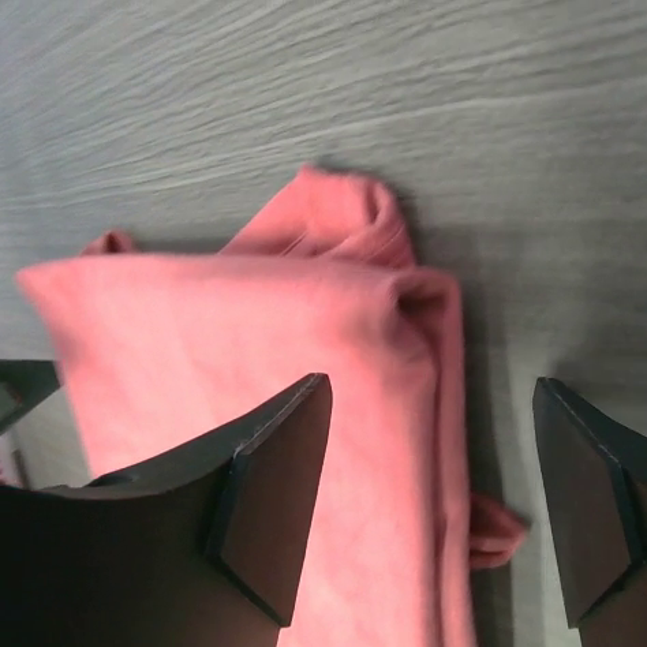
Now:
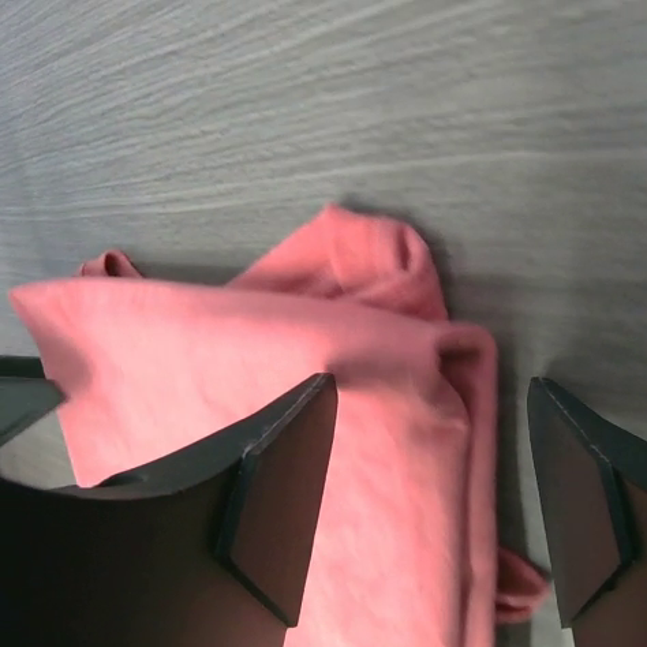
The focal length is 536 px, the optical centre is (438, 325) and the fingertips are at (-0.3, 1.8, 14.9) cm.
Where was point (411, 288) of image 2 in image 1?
[379, 240]
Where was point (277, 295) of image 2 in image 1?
[261, 258]
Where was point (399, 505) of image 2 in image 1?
[374, 452]
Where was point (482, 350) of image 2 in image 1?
[446, 295]
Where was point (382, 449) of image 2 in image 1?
[356, 400]
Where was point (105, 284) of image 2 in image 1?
[104, 261]
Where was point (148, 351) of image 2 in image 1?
[143, 320]
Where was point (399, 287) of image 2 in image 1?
[368, 239]
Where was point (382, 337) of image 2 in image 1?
[350, 287]
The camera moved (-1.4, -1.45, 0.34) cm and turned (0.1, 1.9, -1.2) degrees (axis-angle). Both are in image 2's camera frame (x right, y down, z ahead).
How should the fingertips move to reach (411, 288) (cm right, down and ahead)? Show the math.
Match in image 1: (379, 240)
Lens distortion: small
Corrected for the turn = (379, 240) rotated by (-0.1, -1.9, 1.2) degrees = (363, 239)
Disparity in y = 239 - 288 = -49 px
Pixels from centre = 239 - 325 = -86 px
Depth = (focal length * move down - pixels from centre * move ahead) / disparity = (536 * (-1.45) - (-86) * 0.34) / (-49) = (-777.2 - (-29.24)) / (-49) = -747.96 / (-49) = 15.3 cm
Right of the camera = (x - centre x) * depth / focal length = (411 - 438) * 15.3 / 536 = -0.8 cm
Down from the camera = (y - centre y) * depth / focal length = (288 - 325) * 15.3 / 536 = -1.1 cm
Offset = (right, down, depth) - fingertips = (-0.8, -1.1, 15.3) - (-0.3, 1.8, 14.9) = (-0.5, -2.9, 0.4) cm
Between the fingers? no
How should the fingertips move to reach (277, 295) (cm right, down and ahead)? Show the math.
Match in image 1: (261, 258)
Lens distortion: small
Corrected for the turn = (261, 258) rotated by (-0.1, -1.9, 1.2) degrees = (243, 254)
Disparity in y = 254 - 295 = -41 px
Pixels from centre = 254 - 325 = -71 px
Depth = (focal length * move down - pixels from centre * move ahead) / disparity = (536 * (-1.45) - (-71) * 0.34) / (-41) = (-777.2 - (-24.14)) / (-41) = -753.06 / (-41) = 18.4 cm
Right of the camera = (x - centre x) * depth / focal length = (277 - 438) * 18.4 / 536 = -5.5 cm
Down from the camera = (y - centre y) * depth / focal length = (295 - 325) * 18.4 / 536 = -1.0 cm
Offset = (right, down, depth) - fingertips = (-5.5, -1.0, 18.4) - (-0.3, 1.8, 14.9) = (-5.2, -2.8, 3.5) cm
Between the fingers? no
